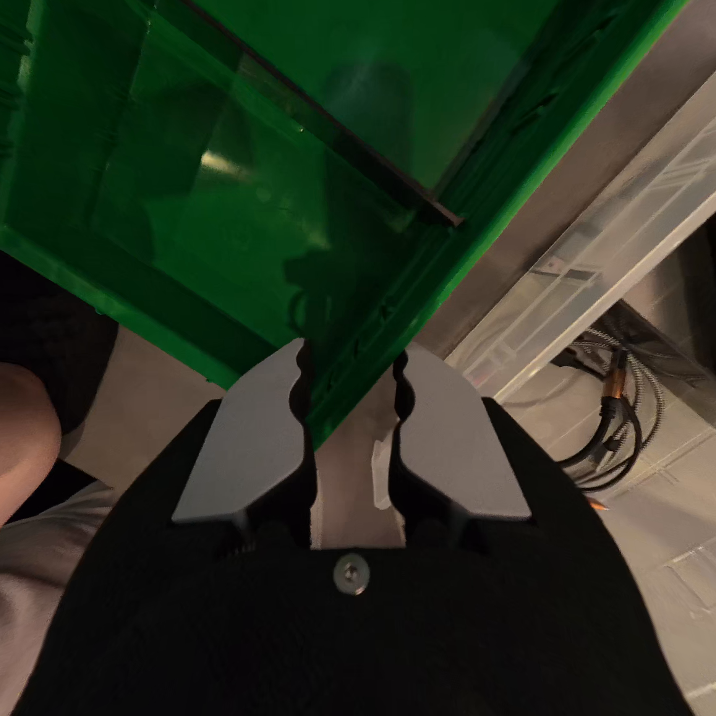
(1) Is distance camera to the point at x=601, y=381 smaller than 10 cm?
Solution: Nope
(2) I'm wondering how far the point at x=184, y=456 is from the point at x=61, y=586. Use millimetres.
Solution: Best guess: 393 mm.
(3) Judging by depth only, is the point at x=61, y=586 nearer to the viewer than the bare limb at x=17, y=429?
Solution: Nope
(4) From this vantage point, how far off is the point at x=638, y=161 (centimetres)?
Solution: It's about 16.2 cm away.
